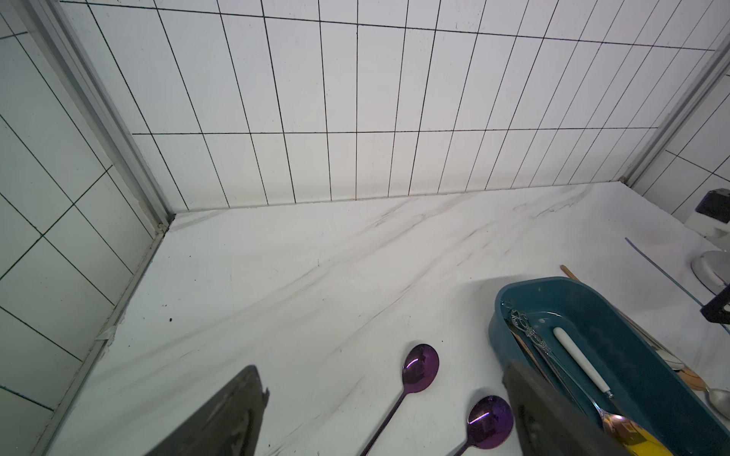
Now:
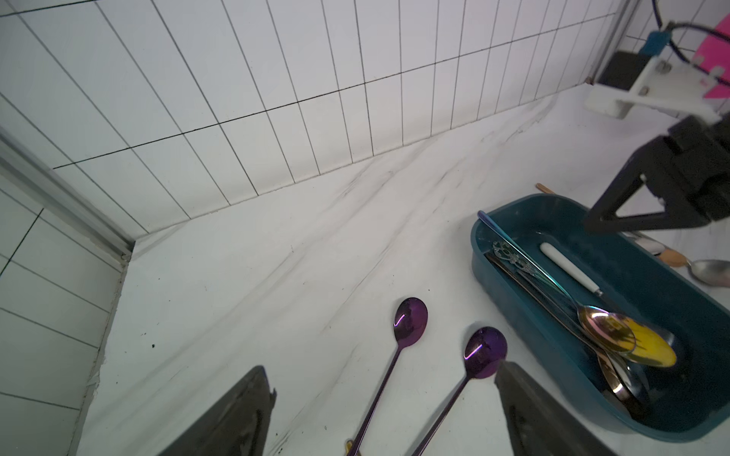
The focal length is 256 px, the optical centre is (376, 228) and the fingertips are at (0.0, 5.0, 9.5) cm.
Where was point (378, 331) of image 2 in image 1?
[386, 368]
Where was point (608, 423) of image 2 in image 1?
out of view
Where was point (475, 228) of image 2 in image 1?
[502, 292]
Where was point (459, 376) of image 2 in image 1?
[459, 439]
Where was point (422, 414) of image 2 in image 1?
out of view
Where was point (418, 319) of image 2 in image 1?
[429, 368]
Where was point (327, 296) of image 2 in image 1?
[343, 319]
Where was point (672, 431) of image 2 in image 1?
out of view
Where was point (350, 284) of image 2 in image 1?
[367, 313]
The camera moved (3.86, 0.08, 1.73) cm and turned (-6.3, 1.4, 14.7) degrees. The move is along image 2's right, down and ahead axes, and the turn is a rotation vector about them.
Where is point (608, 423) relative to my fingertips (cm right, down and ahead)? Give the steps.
In image 1: out of view, so can't triangulate
Estimated depth ≈ 21.8 cm
Right of the camera ≈ 19.9 cm
Down from the camera ≈ 15.7 cm
From the fingertips = (right, down, depth) - fingertips = (19.9, 15.7, 21.8) - (0.0, 5.0, 9.5) = (19.9, 10.7, 12.3) cm
Between the fingers? no
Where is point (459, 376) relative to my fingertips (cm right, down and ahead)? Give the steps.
In image 1: (459, 439)
Lens distortion: small, but non-square pixels can throw off triangulation
Estimated depth ≈ 27.8 cm
Right of the camera ≈ 9.0 cm
Down from the camera ≈ 15.1 cm
From the fingertips = (right, down, depth) - fingertips = (9.0, 15.1, 27.8) - (0.0, 5.0, 9.5) = (9.0, 10.1, 18.3) cm
Between the fingers? no
